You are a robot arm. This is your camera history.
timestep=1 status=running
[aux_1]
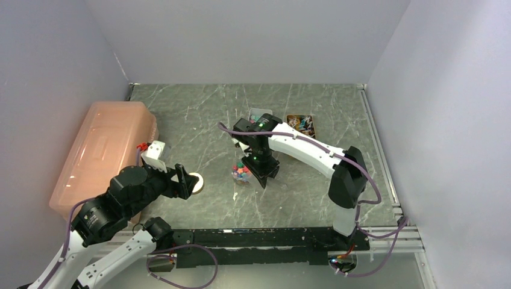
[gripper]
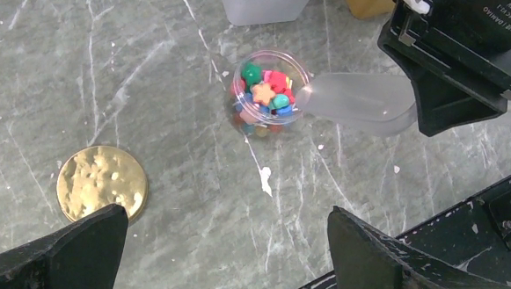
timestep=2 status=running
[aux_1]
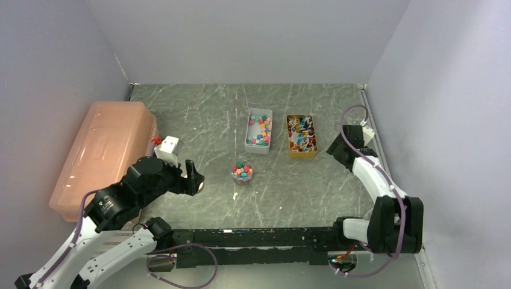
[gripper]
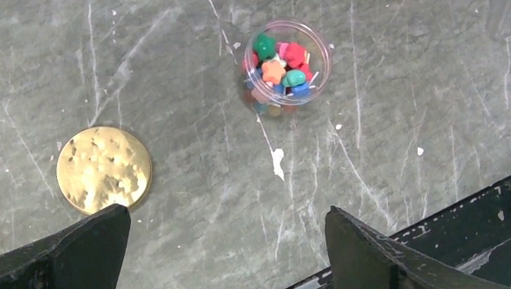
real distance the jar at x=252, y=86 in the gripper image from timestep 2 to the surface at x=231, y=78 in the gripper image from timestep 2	3.9 centimetres
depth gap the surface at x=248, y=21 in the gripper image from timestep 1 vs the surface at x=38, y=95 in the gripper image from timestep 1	9.4 centimetres
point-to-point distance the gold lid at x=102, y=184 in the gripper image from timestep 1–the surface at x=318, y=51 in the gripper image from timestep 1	31.2 centimetres
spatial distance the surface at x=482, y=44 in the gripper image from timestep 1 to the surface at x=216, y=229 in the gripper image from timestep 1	27.9 centimetres
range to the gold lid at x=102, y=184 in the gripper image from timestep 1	35.8 centimetres
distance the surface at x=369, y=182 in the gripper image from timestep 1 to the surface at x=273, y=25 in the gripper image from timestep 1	23.1 centimetres
